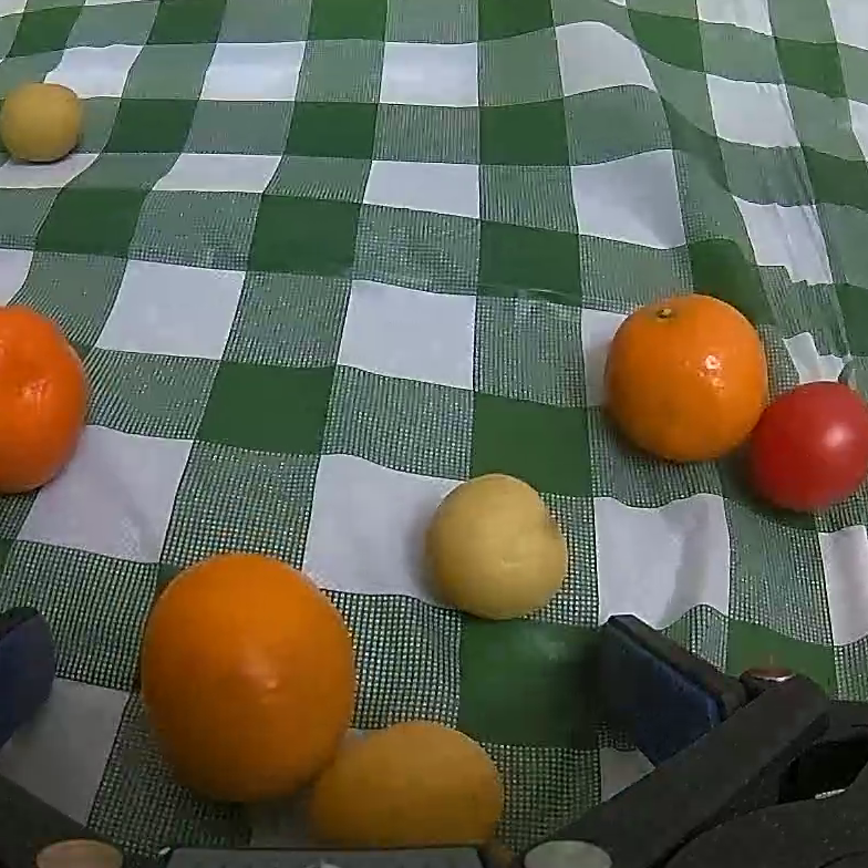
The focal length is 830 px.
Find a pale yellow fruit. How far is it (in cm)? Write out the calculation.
Pixel: (496, 547)
Opposite edges: (496, 473), (496, 620)
Size in the image = 620 - 473 = 147 px
True size ≈ 2.7 cm
Distance = focal length * true size / size in the image = 830 * 2.7 / 147 = 15.2 cm
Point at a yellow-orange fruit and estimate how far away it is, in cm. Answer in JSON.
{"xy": [407, 785], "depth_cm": 11.4}
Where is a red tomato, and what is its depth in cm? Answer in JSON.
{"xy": [812, 447], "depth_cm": 15.6}
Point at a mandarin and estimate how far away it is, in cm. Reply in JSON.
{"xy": [249, 674], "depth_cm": 11.7}
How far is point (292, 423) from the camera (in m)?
0.18
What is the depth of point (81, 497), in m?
0.17
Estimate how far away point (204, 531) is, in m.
0.17
